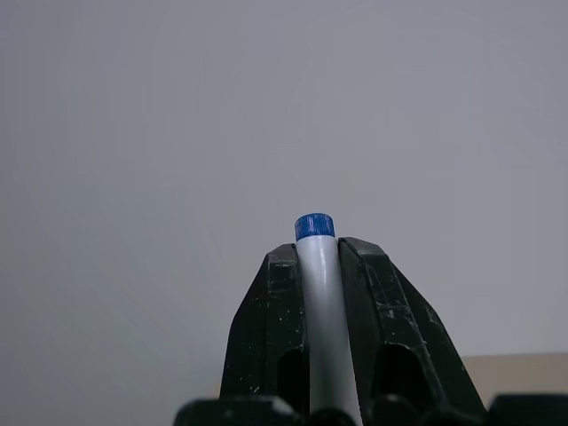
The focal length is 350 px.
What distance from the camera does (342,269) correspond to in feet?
0.313

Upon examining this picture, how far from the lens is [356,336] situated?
74 millimetres

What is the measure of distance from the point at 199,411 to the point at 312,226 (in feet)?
0.202

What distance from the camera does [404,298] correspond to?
0.222 ft

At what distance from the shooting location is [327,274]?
0.298ft

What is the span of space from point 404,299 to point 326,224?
0.041 m

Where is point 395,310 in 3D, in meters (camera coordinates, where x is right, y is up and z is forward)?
(0.020, -0.017, 0.065)

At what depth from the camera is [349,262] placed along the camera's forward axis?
0.289ft

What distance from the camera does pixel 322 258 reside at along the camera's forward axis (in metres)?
0.094

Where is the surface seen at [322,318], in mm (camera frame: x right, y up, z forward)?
(9, -25, 87)

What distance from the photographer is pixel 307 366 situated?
0.061 meters

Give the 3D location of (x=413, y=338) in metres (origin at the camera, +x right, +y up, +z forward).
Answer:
(0.022, -0.021, 0.060)

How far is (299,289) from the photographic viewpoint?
0.071 meters

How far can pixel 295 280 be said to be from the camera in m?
0.073
